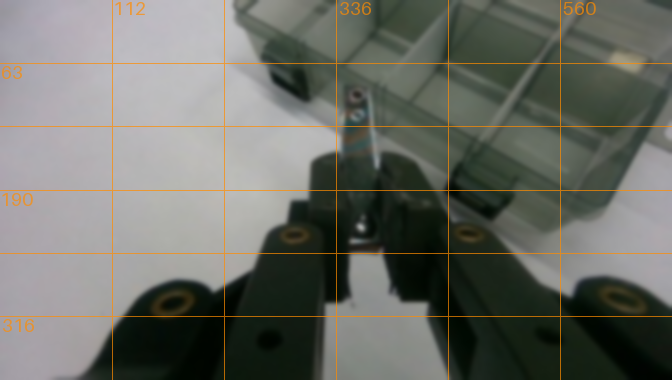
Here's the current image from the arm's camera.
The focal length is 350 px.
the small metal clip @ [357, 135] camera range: 12.4 cm
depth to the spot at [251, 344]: 4.7 cm
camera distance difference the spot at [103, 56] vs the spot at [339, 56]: 3.8 cm
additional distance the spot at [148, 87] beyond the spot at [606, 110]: 6.1 cm
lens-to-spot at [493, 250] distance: 6.6 cm
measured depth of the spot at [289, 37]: 16.7 cm
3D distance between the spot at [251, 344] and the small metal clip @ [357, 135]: 8.9 cm
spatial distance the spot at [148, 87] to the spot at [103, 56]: 5.1 cm
